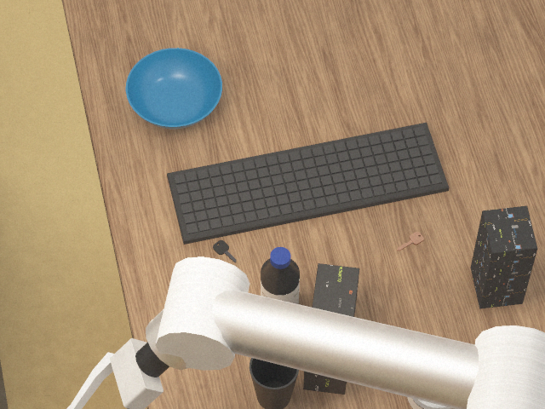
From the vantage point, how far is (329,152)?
2.791 metres

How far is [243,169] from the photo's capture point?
9.100 feet

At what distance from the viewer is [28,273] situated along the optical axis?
356.4 cm

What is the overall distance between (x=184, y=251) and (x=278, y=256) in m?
0.245

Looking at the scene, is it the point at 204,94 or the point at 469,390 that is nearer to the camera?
the point at 469,390

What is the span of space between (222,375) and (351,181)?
15.36 inches

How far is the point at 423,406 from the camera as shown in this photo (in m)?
2.540

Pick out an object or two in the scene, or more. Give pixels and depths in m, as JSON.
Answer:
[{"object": "cup", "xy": [272, 383], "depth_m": 2.589}]

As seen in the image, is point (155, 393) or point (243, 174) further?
point (243, 174)

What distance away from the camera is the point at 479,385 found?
6.437 ft

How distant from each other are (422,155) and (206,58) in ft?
1.286

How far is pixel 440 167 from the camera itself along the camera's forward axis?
2781 mm

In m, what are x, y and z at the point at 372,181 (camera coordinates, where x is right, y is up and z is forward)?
(0.160, 0.037, 2.763)

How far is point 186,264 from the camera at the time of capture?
2205mm

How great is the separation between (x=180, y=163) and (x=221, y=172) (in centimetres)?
7.5

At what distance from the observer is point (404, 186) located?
2.758 metres

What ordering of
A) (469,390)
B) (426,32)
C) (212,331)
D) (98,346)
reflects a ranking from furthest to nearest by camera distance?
(98,346) > (426,32) > (212,331) > (469,390)

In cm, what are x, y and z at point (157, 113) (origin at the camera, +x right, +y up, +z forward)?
(-18.9, 14.9, 284.4)
